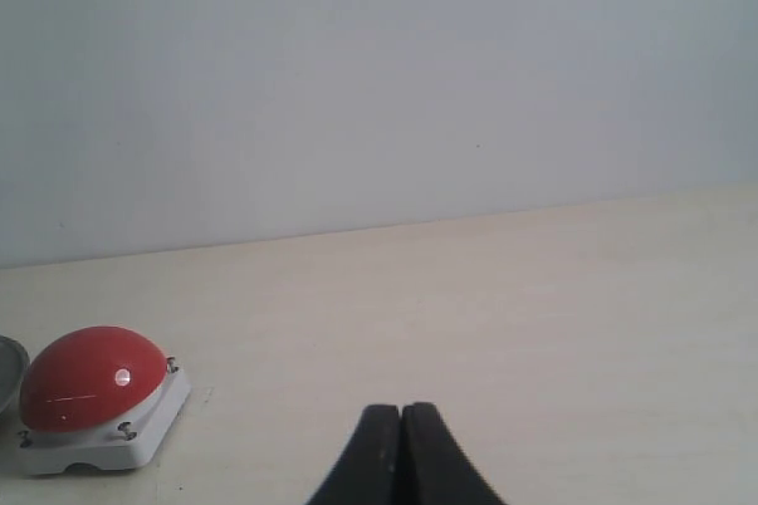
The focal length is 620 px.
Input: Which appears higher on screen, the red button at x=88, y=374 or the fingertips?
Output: The red button at x=88, y=374
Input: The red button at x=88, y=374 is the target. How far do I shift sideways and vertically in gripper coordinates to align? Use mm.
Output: Left: 188 mm and down: 118 mm
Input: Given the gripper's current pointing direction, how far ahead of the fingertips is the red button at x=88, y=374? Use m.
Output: 0.243 m
